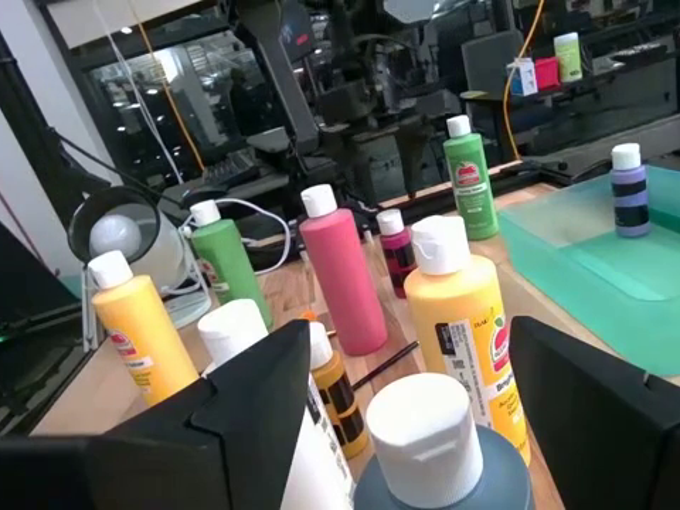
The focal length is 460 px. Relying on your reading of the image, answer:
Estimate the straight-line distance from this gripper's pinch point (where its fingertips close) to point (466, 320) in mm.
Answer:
123

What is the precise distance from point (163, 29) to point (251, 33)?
3531 mm

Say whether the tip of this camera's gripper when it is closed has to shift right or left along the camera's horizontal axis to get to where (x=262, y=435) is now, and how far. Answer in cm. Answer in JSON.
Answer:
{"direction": "left", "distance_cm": 3.1}

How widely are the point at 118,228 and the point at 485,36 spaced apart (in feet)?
11.682

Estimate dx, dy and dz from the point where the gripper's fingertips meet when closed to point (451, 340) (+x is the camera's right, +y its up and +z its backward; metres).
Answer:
(0.038, -0.025, -0.121)

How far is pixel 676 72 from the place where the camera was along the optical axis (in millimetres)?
3403

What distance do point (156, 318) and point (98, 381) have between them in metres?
0.233

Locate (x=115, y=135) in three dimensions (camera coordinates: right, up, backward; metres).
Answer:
(-1.807, 0.969, -3.842)

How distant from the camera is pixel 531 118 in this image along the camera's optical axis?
10.907 ft

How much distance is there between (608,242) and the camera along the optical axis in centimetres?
49.3

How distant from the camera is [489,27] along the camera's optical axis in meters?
3.573

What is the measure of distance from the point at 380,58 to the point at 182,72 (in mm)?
3747

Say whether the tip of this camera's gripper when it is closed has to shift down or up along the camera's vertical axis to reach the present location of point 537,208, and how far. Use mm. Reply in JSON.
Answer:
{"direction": "up", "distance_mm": 71}

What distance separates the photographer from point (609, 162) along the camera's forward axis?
2.032ft

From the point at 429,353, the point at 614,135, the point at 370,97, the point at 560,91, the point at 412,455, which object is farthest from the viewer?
the point at 614,135

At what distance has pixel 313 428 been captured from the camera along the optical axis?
21.9cm

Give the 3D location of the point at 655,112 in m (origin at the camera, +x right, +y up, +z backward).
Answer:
(2.572, 1.163, -3.526)

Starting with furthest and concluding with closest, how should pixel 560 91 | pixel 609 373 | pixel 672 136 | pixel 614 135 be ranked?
1. pixel 614 135
2. pixel 672 136
3. pixel 560 91
4. pixel 609 373

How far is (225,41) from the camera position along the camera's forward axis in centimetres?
373.8

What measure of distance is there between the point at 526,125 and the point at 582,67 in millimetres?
1175

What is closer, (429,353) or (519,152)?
(429,353)

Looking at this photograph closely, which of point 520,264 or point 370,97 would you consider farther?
point 520,264

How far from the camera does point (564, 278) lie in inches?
14.78

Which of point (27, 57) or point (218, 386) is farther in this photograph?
point (27, 57)

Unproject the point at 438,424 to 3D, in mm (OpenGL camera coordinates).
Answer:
(26, -45, -120)

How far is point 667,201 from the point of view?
46.5 centimetres

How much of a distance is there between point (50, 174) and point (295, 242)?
366 millimetres
